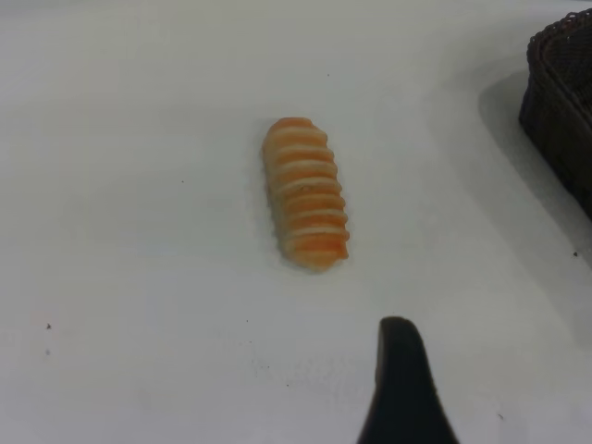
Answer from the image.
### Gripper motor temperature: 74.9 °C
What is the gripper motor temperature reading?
74.9 °C

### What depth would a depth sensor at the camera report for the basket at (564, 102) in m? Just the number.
0.511

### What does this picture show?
A ribbed, orange-and-cream object that looks like a piece of bread lies on a white surface, with part of a dark basket-like container at the right and a dark gripper finger at the bottom.

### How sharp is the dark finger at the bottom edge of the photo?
Somewhat blurry

